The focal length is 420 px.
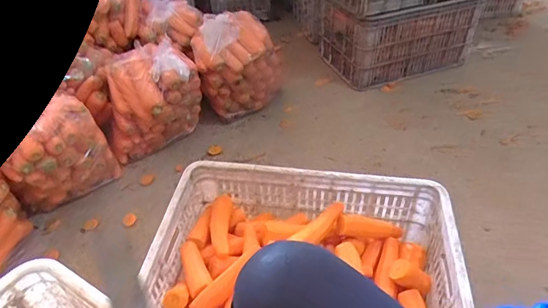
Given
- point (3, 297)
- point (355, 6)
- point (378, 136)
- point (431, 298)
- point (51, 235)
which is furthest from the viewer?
point (355, 6)

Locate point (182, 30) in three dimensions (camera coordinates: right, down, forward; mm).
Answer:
(-308, -416, 1411)

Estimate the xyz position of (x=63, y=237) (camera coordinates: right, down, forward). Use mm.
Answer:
(-556, 221, 1105)

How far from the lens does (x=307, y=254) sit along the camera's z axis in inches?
17.63

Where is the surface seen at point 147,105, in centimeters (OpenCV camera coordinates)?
(-36.1, -13.9, 119.5)

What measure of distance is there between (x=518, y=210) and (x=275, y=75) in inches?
33.05

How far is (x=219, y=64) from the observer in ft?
4.361

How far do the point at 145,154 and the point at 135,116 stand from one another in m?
0.142

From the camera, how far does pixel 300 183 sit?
0.876 m

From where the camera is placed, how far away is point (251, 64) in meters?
1.338

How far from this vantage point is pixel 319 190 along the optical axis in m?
0.875

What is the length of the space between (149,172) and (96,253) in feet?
1.058

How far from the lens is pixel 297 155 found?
136.5 cm

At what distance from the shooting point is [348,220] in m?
0.849

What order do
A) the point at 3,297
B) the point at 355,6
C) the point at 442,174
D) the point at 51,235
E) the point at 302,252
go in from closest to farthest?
the point at 302,252 → the point at 3,297 → the point at 51,235 → the point at 442,174 → the point at 355,6

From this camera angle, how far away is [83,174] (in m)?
1.170

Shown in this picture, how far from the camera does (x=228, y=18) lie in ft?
4.355

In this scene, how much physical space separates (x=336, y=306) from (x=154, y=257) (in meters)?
0.394

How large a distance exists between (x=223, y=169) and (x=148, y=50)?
599mm

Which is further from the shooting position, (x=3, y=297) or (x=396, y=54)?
(x=396, y=54)

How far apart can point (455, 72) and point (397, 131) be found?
481mm

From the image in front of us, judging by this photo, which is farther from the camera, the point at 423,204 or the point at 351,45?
the point at 351,45
